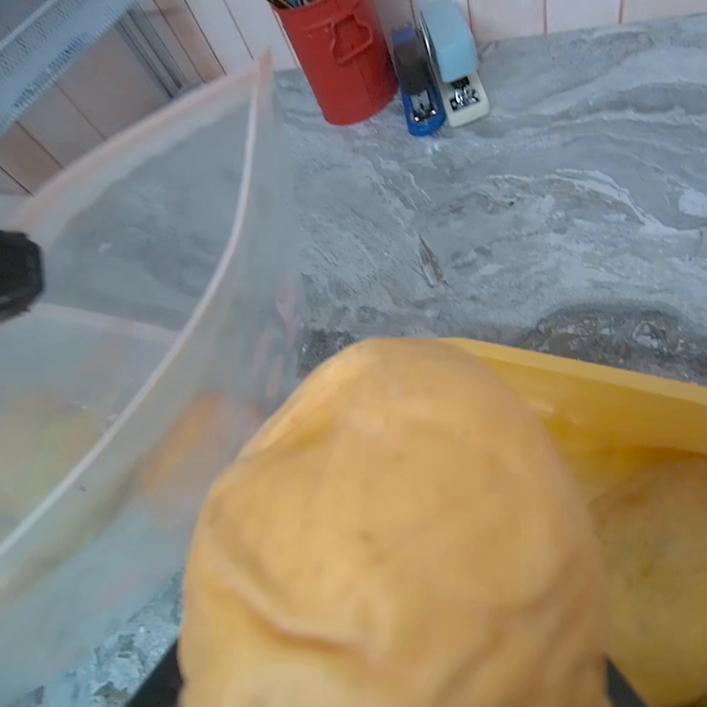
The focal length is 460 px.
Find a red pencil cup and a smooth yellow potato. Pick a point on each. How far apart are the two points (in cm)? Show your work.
Red pencil cup: at (334, 29), depth ≈ 43.2 cm
Smooth yellow potato: at (697, 554), depth ≈ 16.9 cm
Difference in the image plane ≈ 37.5 cm
Depth difference = 43.2 − 16.9 = 26.3 cm
Straight-line distance = √(difference in the image plane² + depth difference²) = √(37.5² + 26.3²) = 45.8 cm
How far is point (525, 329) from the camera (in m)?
0.31
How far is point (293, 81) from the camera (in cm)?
61.3
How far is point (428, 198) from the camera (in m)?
0.41
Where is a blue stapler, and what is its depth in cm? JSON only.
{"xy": [449, 40], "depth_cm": 41.1}
